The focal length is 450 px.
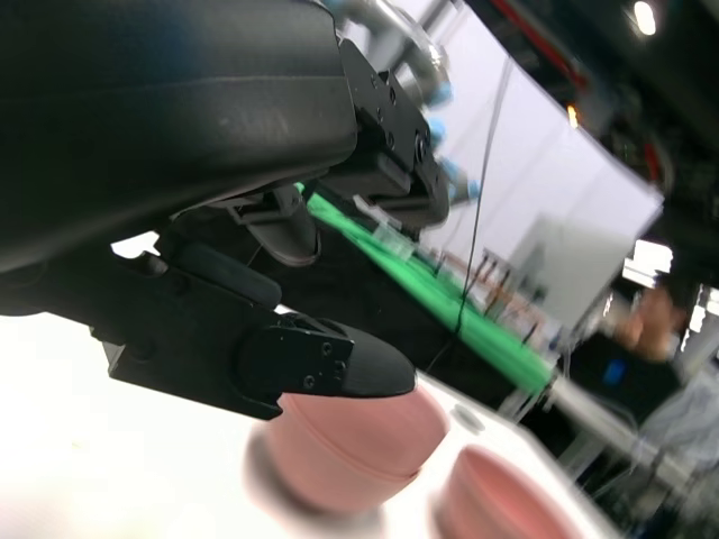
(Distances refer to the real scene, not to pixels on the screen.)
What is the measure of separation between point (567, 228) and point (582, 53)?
116.7 cm

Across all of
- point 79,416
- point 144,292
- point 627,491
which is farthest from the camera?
point 627,491

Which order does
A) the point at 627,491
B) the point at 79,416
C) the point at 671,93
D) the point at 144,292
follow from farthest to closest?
the point at 671,93
the point at 627,491
the point at 79,416
the point at 144,292

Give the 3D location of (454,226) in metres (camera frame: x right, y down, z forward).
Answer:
(0.466, -0.228, 2.341)

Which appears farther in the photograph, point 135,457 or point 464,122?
point 464,122

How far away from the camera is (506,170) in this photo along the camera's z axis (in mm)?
2432

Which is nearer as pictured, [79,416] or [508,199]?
[79,416]

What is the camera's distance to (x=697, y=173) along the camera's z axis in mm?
2654

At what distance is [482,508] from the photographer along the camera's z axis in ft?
1.08

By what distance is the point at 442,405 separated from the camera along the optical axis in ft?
2.21

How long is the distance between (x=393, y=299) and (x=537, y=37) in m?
1.95

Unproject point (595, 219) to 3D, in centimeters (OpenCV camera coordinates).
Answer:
(135.7, -29.6, 261.1)

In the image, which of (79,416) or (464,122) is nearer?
(79,416)

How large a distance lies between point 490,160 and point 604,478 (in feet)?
5.23

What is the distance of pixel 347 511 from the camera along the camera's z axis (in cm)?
28.0

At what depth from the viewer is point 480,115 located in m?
2.32

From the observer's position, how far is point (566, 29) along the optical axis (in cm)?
228.5

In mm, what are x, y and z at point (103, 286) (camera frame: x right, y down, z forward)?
(-47, 3, 80)

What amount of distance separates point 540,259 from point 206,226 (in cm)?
140.1

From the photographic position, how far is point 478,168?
2.40 m

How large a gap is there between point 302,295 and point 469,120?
172.4cm

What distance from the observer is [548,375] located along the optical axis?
1.16 m

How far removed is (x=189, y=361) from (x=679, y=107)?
2.88 metres
